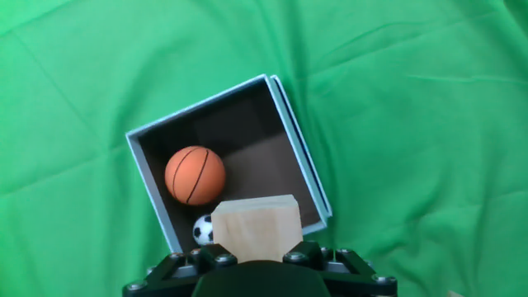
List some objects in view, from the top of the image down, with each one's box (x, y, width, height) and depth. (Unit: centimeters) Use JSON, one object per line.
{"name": "light blue box", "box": [126, 74, 206, 178], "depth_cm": 40.5}
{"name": "orange basketball", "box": [165, 146, 60, 59], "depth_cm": 35.6}
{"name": "black and white ball", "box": [193, 214, 21, 32], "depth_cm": 38.1}

